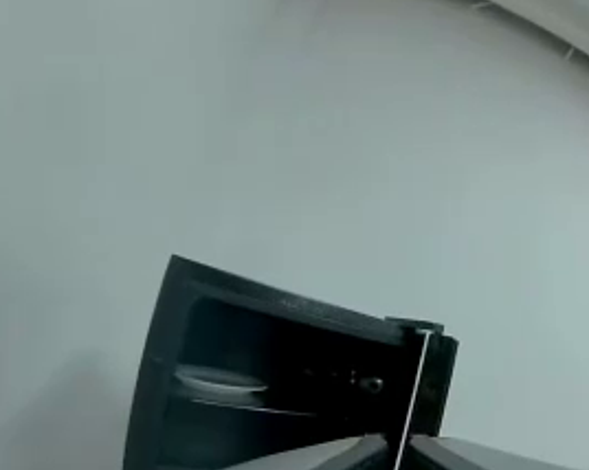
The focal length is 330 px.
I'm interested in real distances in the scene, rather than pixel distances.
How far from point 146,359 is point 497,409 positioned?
3.989 feet

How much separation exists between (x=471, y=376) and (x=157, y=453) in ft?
3.55

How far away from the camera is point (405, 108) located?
4.132ft

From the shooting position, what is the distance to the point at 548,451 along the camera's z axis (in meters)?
0.91

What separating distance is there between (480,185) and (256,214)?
2.830 feet

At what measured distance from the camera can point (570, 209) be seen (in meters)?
1.12

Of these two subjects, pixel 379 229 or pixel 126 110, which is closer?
pixel 126 110

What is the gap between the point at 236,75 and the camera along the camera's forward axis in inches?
49.22

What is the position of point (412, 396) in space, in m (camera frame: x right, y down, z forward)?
(0.165, 0.243, 0.436)

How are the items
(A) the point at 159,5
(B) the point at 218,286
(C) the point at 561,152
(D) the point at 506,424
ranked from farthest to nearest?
(C) the point at 561,152, (D) the point at 506,424, (A) the point at 159,5, (B) the point at 218,286

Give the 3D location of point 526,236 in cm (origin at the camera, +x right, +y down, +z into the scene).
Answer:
(91.5, -1.3, 111.1)

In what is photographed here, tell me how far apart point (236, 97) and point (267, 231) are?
52.4 centimetres

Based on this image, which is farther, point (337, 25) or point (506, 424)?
point (337, 25)

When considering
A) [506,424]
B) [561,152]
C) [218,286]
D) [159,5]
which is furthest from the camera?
[561,152]

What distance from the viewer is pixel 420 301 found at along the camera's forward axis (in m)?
1.09

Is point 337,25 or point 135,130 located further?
point 337,25

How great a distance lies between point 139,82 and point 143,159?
195 millimetres

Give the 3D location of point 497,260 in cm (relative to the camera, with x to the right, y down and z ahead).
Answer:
(76.5, 8.7, 109.8)

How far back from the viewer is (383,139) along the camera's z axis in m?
1.23

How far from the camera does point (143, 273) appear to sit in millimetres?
1038

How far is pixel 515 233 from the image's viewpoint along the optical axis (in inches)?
43.98

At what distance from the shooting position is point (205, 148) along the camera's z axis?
1.22m

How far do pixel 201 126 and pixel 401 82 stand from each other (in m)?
0.80
